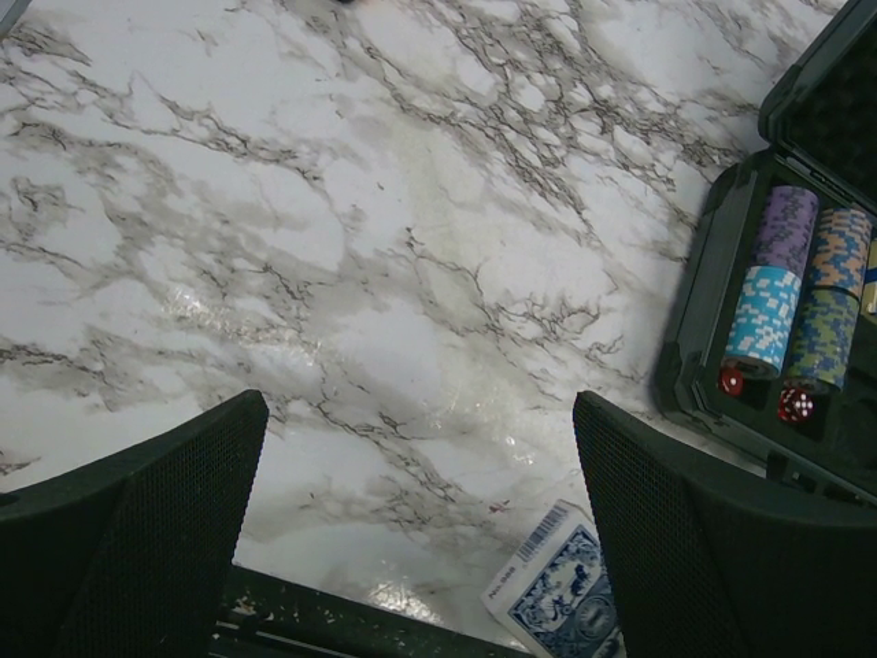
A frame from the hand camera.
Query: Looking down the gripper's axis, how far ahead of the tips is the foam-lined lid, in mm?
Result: 298
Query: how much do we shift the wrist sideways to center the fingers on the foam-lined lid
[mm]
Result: right 286
